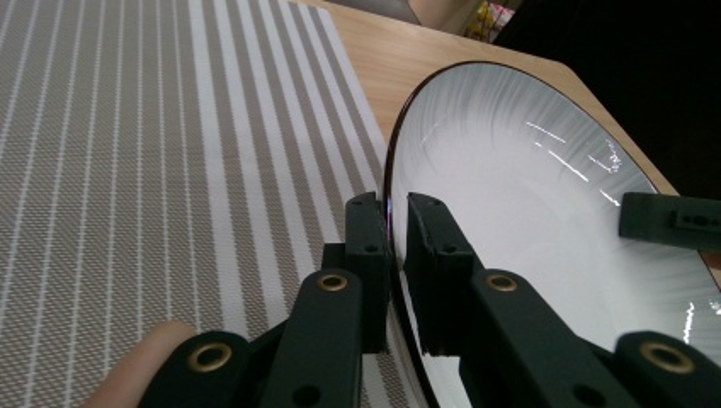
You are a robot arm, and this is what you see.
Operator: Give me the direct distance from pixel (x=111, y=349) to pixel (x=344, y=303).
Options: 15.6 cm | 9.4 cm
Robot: 15.6 cm
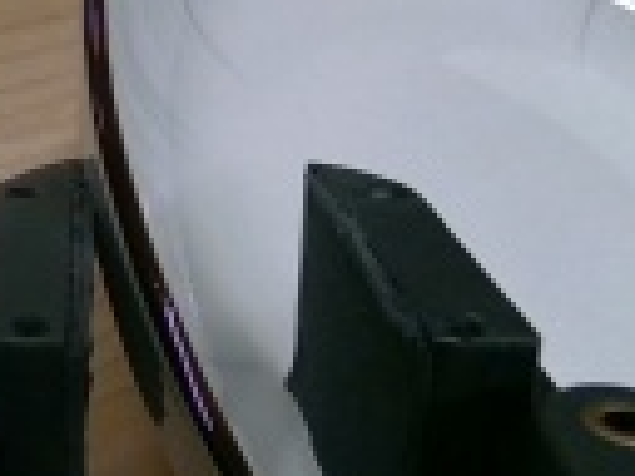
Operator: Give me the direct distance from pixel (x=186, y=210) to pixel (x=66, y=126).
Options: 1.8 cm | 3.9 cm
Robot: 3.9 cm
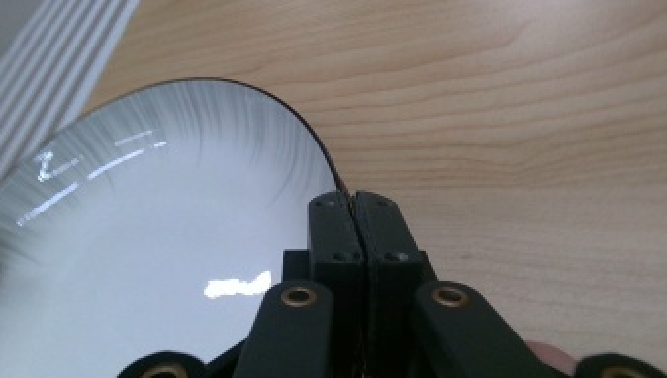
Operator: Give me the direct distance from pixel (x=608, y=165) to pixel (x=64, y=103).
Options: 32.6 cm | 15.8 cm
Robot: 32.6 cm
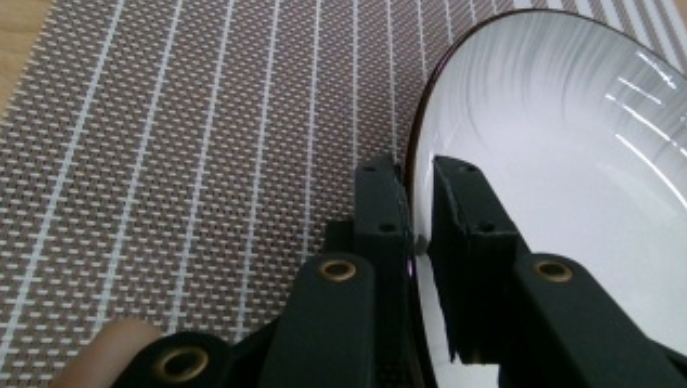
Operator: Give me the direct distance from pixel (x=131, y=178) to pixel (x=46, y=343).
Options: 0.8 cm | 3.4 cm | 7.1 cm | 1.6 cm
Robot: 3.4 cm
